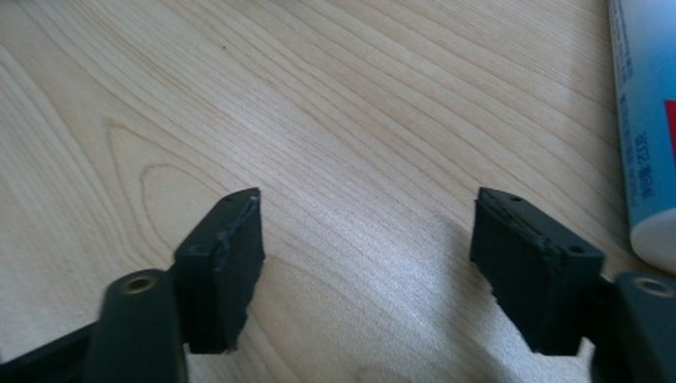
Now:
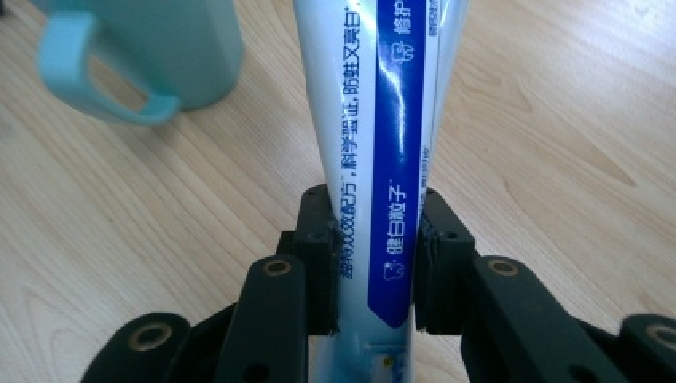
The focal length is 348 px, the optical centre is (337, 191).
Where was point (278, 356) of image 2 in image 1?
on the gripper
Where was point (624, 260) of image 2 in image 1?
out of view
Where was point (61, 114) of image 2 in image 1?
out of view
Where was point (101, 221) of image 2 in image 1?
[211, 49]
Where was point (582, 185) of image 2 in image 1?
out of view
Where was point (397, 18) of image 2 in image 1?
out of view
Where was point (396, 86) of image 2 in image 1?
out of view
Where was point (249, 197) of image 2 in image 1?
[404, 22]
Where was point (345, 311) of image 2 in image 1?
out of view
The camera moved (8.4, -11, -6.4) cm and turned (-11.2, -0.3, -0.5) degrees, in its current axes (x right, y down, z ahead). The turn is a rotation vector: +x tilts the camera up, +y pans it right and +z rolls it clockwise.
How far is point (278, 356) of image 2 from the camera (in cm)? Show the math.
Same point in image 1: it moves with the camera, so can't triangulate
Depth by eye: about 4.8 cm
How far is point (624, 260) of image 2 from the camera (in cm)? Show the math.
Same point in image 1: out of view, so can't triangulate
Depth by eye: about 19.1 cm
